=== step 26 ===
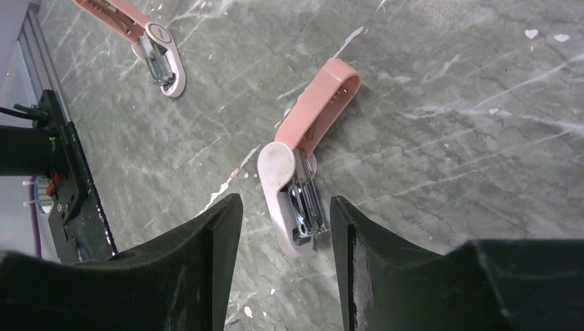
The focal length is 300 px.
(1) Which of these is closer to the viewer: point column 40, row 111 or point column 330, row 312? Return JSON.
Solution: {"value": "point column 330, row 312"}
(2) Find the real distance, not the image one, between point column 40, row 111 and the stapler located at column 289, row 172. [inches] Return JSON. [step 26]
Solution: {"value_in": 17.4}
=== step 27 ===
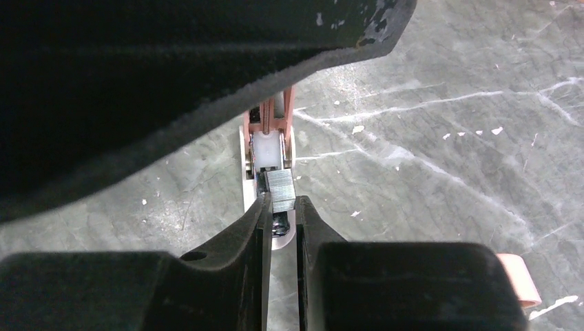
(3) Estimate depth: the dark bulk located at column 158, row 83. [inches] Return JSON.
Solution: {"value_in": 1.2}
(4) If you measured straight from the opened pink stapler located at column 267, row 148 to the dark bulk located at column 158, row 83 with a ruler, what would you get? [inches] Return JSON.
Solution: {"value_in": 4.9}
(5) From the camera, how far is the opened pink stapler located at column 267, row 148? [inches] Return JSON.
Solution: {"value_in": 6.1}
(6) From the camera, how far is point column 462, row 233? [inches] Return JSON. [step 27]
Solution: {"value_in": 6.7}
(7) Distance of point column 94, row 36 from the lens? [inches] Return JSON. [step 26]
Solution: {"value_in": 14.5}
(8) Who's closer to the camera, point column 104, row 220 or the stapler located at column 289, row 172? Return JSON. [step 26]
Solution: {"value": "stapler located at column 289, row 172"}
